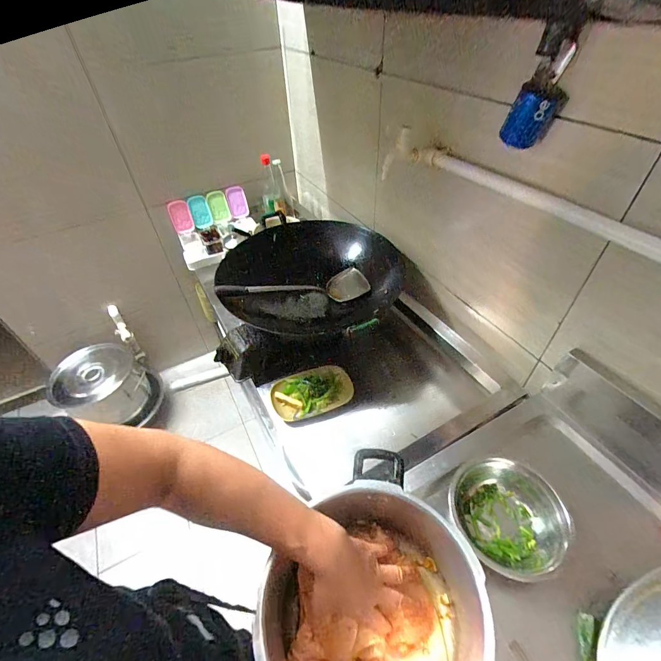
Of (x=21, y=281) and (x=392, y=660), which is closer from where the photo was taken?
(x=392, y=660)

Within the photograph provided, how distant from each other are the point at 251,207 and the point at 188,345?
891 mm

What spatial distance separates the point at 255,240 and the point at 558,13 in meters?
0.893

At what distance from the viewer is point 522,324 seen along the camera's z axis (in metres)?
0.737

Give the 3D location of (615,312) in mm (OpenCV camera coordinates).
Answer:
(464, -29, 576)

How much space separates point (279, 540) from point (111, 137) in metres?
1.424

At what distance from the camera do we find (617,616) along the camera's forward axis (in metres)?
0.438

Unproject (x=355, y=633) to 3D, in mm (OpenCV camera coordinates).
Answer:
(30, 375, 432)

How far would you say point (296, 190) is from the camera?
1715 mm

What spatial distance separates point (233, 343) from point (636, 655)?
877 mm

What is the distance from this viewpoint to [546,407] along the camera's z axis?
0.676 m

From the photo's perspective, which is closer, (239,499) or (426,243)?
(239,499)

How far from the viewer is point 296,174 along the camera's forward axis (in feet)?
5.206

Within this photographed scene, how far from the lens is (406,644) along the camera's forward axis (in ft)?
1.439

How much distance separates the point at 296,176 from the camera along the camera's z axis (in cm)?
159.3

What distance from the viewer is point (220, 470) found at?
35.5cm

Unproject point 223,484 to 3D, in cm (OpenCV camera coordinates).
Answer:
(-10.6, 15.3, 34.8)

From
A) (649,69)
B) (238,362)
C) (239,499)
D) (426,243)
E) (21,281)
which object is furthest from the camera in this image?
(21,281)

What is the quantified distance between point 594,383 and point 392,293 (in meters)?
0.495

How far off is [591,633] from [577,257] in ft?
1.742

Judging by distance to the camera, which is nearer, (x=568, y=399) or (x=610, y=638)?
(x=610, y=638)

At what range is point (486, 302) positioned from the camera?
2.618 ft

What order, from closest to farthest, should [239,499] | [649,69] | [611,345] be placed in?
[239,499] → [649,69] → [611,345]
